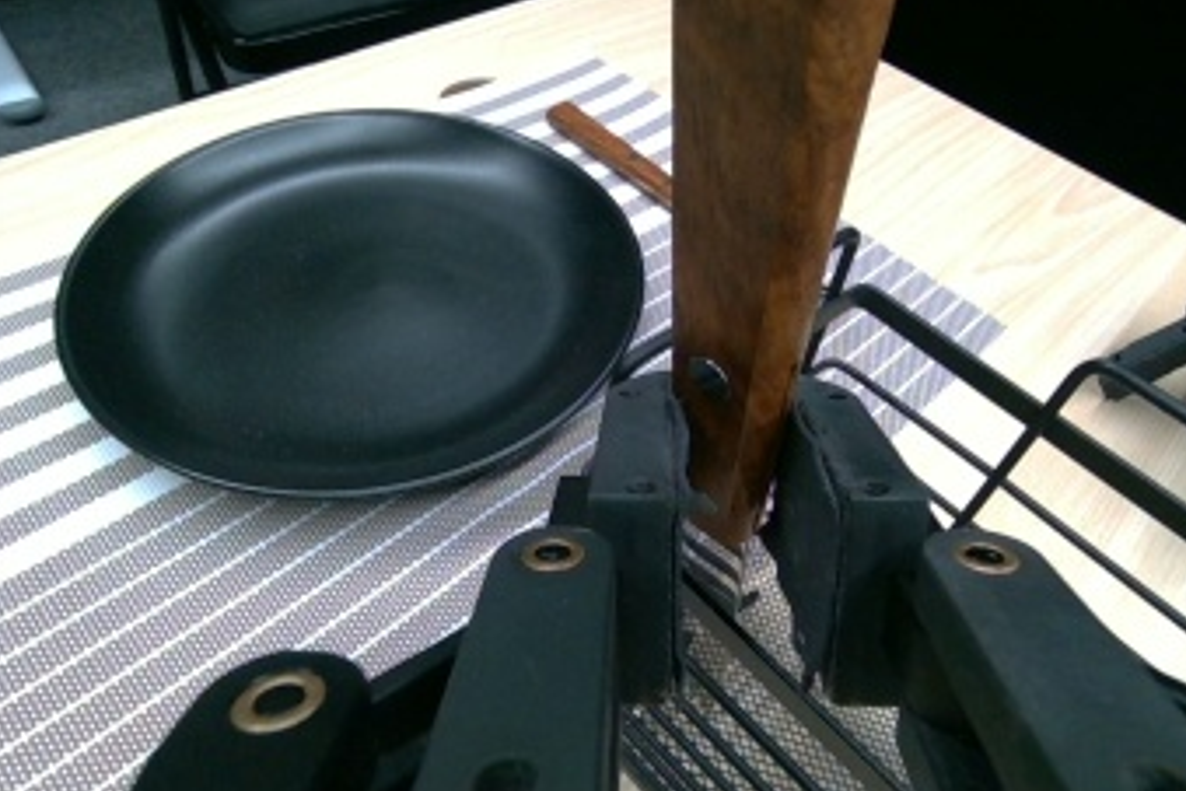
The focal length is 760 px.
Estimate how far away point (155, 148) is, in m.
0.36
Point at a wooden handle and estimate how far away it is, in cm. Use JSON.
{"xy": [568, 117], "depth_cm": 40.0}
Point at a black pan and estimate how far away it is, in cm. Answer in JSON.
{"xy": [351, 292], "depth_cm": 30.8}
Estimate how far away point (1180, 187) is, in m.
0.60
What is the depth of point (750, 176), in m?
0.07
